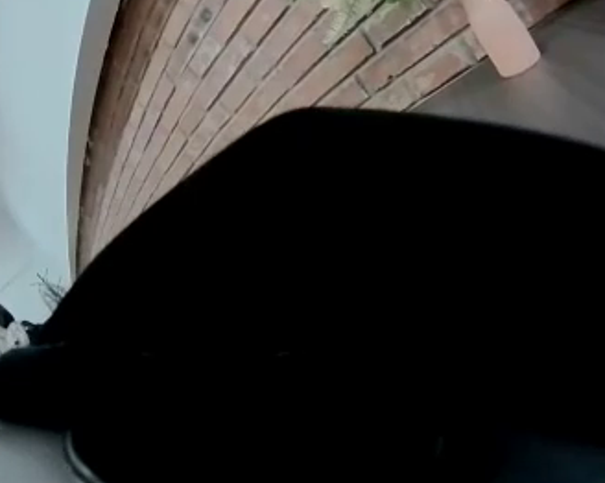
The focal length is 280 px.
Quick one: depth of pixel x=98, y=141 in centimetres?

95.1 cm

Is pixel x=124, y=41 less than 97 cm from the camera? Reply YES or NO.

YES

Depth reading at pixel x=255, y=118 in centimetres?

62.0 cm

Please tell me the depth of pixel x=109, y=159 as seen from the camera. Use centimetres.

100.4 cm

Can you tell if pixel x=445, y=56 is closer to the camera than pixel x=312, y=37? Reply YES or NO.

YES

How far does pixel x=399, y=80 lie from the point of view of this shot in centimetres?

44.6 cm

